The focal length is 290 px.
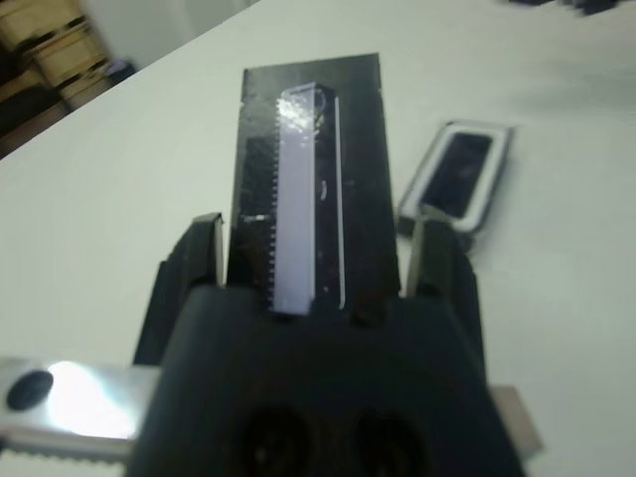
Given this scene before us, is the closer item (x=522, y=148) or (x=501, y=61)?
(x=522, y=148)

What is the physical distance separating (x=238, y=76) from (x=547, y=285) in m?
0.422

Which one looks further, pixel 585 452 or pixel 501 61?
pixel 501 61

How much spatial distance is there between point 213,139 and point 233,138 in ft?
0.077

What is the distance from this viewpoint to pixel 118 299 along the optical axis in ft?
0.687

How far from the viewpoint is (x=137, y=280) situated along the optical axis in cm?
21.7

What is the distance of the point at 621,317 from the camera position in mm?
141

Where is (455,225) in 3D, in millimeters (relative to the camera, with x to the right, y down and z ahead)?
(88, -8, 166)

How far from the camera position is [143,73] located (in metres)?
0.500

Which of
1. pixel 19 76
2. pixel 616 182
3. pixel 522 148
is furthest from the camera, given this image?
pixel 19 76

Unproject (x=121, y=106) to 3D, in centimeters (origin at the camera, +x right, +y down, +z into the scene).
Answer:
(-26.1, -19.5, 42.7)

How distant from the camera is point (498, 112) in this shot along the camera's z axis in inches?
10.06

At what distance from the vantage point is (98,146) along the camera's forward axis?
1.192ft

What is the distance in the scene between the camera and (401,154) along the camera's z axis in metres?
0.245

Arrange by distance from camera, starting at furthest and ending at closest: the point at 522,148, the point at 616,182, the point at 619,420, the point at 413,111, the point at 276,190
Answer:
1. the point at 413,111
2. the point at 522,148
3. the point at 616,182
4. the point at 619,420
5. the point at 276,190

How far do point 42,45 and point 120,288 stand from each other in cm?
240.4

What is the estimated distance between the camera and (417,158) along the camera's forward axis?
0.237 meters

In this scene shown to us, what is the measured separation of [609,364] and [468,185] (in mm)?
113

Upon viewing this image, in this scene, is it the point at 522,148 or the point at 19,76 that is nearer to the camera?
the point at 522,148

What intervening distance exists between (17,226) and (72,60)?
2279mm

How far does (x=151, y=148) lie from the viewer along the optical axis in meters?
0.333

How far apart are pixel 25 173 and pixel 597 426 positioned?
0.553m

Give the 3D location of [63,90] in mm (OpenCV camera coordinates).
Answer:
(-1550, -975, 1884)
